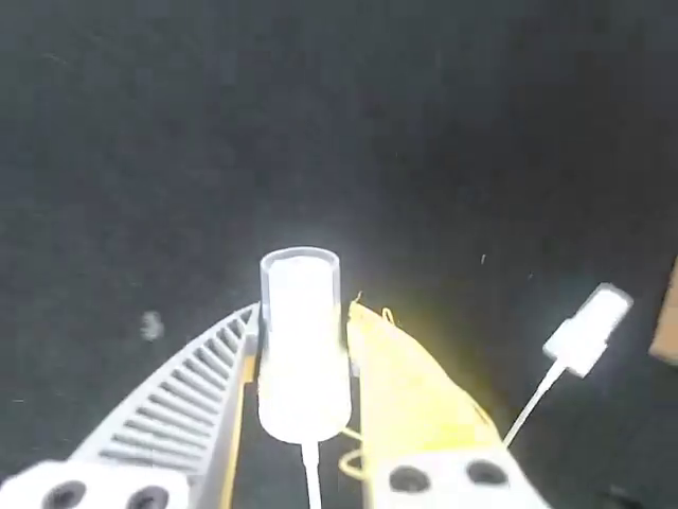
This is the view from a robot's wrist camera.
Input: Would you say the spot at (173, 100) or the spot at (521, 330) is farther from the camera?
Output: spot at (521, 330)
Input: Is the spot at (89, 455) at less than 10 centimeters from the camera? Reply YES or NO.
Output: YES
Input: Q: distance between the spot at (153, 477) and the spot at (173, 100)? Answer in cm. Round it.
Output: 18
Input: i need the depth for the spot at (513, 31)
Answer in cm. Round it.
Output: 22
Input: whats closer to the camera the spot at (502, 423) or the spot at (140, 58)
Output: spot at (140, 58)
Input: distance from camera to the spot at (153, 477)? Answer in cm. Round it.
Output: 7
